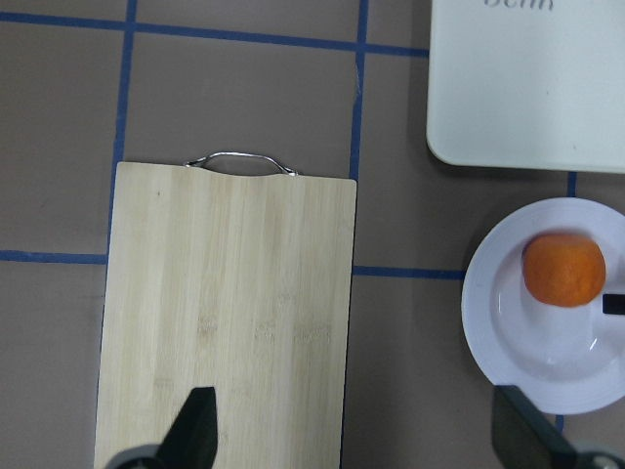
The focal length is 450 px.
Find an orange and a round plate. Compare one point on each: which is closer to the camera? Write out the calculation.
Orange: pixel (562, 263), depth ~ 42.6 cm
Round plate: pixel (562, 354), depth ~ 47.0 cm
Compare the depths: 42.6 < 47.0
Closer to the camera: orange
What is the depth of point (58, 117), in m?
0.45
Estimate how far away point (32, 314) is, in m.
0.45
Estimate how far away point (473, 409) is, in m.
0.48
